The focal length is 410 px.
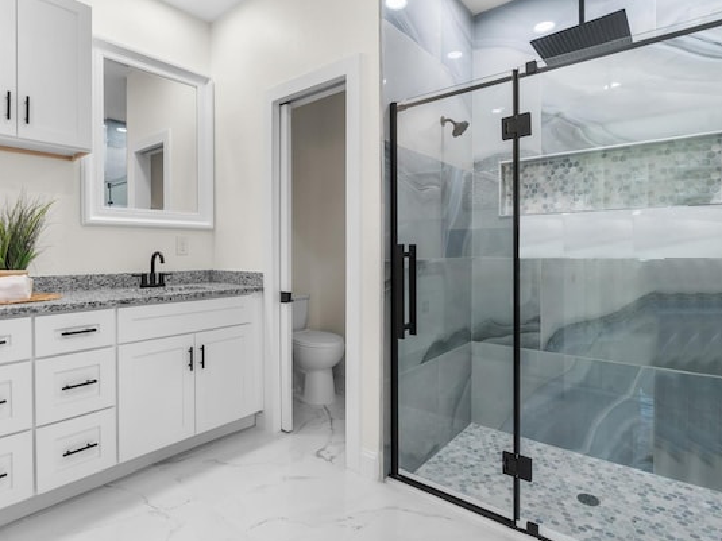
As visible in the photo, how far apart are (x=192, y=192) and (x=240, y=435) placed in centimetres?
154

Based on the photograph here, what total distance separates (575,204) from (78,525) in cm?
262

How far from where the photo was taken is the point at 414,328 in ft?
6.48

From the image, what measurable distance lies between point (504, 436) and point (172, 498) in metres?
1.49

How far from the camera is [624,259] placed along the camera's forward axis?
6.62 ft

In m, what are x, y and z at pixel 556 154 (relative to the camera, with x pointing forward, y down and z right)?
(2.03, -0.58, 0.98)

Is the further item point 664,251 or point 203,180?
point 203,180

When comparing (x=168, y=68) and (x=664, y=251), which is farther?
(x=168, y=68)

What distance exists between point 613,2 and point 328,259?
250cm

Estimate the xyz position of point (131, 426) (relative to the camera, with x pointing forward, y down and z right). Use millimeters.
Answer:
(1936, 711, -1040)

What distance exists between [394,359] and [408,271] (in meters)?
0.43

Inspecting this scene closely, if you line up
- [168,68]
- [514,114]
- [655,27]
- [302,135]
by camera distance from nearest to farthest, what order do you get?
[514,114], [655,27], [168,68], [302,135]

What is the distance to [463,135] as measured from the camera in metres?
2.06

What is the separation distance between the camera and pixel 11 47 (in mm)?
1842

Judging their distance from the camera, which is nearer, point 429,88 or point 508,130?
point 508,130

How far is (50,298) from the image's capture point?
1860mm

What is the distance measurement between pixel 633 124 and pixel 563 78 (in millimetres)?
397

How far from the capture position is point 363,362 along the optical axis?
6.64 ft

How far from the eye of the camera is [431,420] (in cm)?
210

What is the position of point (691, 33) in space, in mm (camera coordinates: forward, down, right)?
(1461, -868, 1208)

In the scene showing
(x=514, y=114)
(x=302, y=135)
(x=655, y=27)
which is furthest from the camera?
(x=302, y=135)

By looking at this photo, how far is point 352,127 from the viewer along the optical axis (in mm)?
2013

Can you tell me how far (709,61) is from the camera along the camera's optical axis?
5.46 feet
